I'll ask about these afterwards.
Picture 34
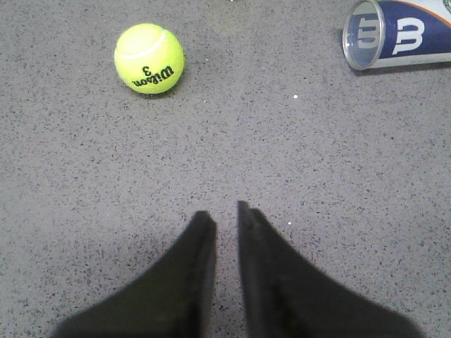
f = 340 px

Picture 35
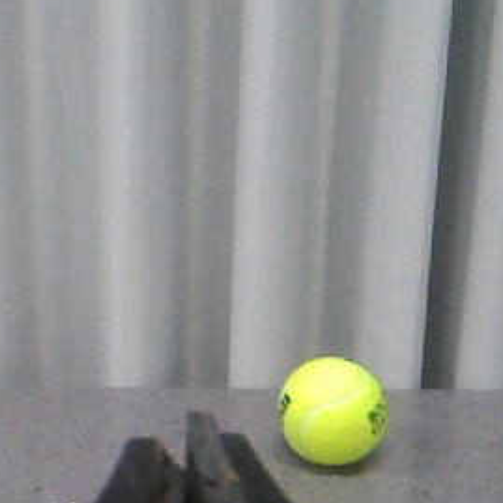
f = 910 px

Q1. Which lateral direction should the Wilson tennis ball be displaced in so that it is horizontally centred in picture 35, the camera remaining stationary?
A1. left

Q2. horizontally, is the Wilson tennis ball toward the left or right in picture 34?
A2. left

